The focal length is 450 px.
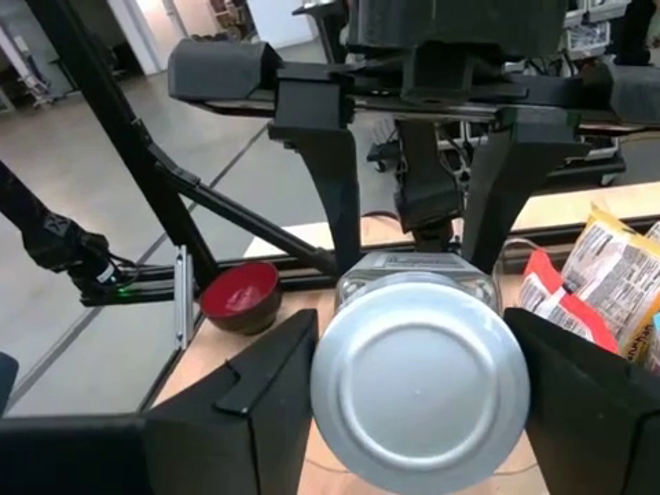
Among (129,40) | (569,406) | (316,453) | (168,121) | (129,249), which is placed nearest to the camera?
(569,406)

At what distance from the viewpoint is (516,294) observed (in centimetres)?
54.8

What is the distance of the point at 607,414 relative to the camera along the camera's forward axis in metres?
0.063

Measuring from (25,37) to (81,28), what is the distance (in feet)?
19.889

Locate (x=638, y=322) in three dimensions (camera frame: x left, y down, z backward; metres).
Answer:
(-0.275, 0.067, -0.371)

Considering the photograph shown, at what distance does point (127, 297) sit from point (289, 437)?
2.666 ft

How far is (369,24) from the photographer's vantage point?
0.112 m

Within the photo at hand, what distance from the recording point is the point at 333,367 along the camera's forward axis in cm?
9.0

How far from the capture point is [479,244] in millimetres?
174

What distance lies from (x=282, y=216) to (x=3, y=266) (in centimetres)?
220.3

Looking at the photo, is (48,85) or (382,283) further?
(48,85)

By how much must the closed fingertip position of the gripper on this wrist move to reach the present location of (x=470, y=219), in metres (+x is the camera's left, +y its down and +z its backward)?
(-0.040, -0.031, -0.075)

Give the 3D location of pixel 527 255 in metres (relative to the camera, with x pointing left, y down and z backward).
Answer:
(-0.268, 0.010, -0.581)

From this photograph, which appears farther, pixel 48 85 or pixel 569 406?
pixel 48 85

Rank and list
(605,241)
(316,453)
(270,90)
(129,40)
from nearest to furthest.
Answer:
(270,90) < (605,241) < (316,453) < (129,40)

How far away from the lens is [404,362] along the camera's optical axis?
88 millimetres

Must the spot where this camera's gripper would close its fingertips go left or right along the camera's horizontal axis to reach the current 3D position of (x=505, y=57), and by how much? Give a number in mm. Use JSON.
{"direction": "right", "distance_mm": 27}

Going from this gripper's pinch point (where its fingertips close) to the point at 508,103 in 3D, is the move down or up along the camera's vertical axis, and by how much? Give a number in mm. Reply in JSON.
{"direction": "up", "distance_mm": 74}

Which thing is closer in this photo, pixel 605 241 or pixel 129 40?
pixel 605 241

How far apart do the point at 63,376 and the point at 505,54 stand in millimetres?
2510

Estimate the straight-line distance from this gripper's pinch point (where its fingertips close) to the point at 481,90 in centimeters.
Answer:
10.1

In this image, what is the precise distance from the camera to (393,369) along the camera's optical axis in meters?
0.088

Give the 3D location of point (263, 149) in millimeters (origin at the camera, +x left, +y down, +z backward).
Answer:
(540, -809, -3725)

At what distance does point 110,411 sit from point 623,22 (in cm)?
270.4

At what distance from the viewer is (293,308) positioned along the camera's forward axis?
66.1 centimetres

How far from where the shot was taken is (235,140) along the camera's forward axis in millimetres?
3934

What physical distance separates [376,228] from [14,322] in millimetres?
2728
